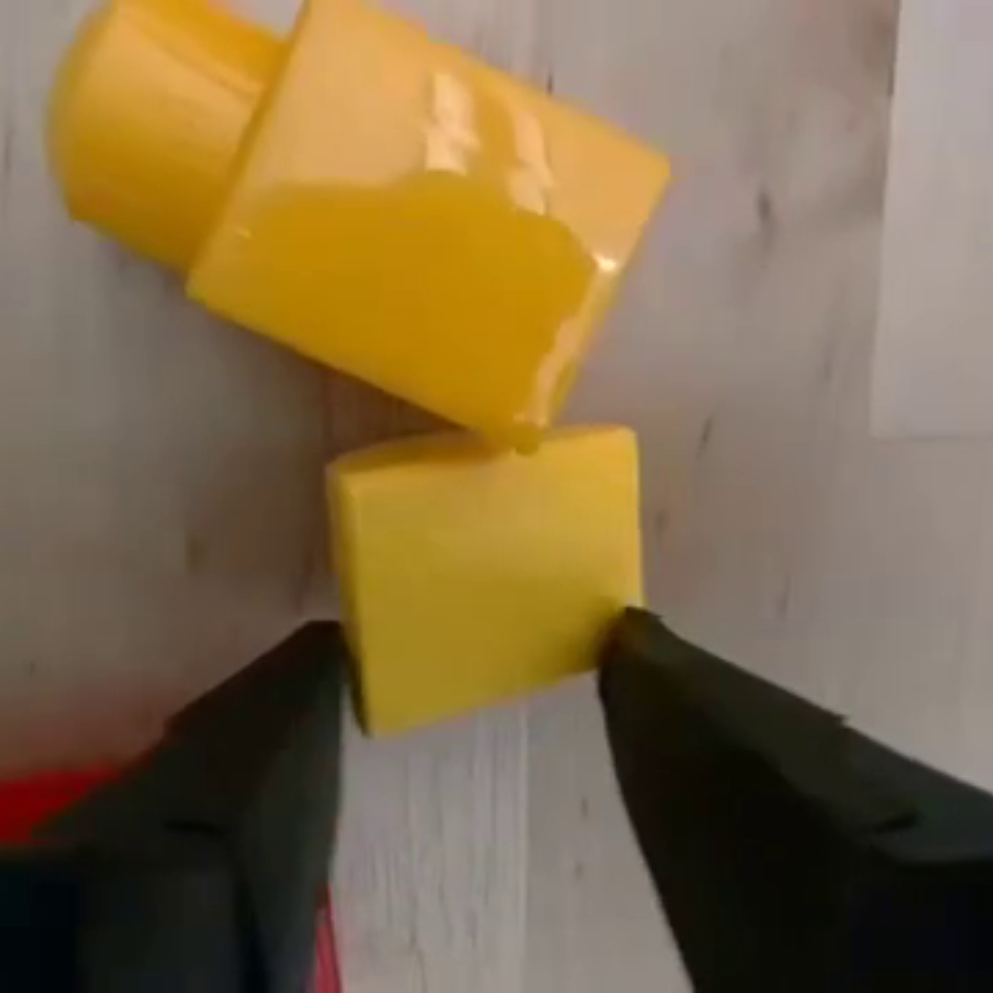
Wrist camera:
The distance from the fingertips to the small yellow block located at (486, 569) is 1.5 cm.
